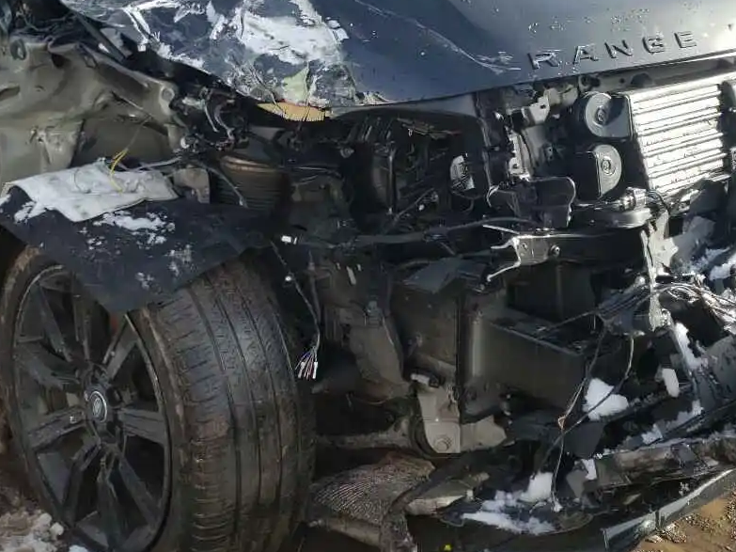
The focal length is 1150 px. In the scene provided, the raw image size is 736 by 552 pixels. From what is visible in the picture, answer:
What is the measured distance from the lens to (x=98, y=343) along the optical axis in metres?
2.62

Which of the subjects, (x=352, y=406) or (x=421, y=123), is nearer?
(x=421, y=123)

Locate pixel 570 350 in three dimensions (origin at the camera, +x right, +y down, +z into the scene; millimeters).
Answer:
(365, 134, 2138)

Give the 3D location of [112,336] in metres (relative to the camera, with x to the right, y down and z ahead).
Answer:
(-0.58, 0.14, 2.60)

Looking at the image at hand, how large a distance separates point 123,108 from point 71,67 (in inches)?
7.0

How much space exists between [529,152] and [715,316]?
47 cm

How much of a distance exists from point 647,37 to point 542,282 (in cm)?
56

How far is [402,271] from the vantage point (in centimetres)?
225

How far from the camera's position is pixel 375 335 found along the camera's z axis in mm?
2331

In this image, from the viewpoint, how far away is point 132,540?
2634mm

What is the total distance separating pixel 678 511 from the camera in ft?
7.47

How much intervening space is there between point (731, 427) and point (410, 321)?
619mm

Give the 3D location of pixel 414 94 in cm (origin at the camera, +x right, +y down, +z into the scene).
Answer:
(8, -33, 211)

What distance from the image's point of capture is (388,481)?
8.39 feet

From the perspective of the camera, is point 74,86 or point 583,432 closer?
point 583,432

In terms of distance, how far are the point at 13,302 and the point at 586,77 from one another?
1422 mm

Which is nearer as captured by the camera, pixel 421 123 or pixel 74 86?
pixel 421 123

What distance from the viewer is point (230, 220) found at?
240 centimetres

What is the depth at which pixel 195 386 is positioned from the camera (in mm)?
2325

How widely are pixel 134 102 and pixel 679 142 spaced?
116 cm

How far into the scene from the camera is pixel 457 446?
2391 millimetres
